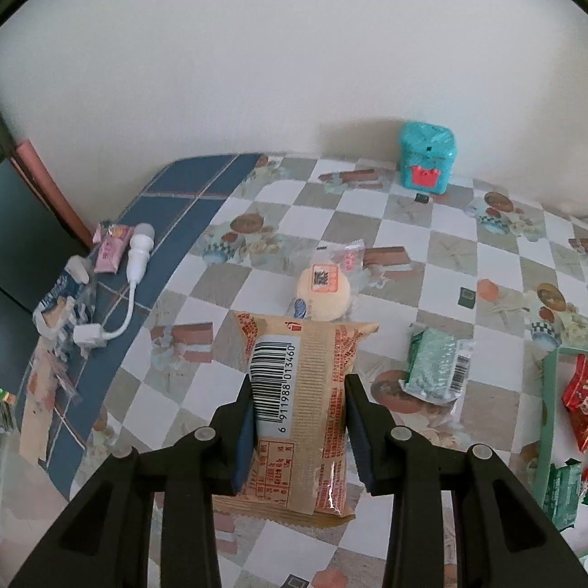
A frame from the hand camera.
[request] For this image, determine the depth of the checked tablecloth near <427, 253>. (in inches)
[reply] 12.1 in
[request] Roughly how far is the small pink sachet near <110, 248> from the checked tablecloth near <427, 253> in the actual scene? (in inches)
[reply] 19.1 in
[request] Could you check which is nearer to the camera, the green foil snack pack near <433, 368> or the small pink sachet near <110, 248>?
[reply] the green foil snack pack
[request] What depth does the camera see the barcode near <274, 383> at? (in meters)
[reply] 0.101 m
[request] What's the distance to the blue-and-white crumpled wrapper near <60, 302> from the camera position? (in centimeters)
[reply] 34.7 cm
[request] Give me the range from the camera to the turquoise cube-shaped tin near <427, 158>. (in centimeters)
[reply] 30.4 cm
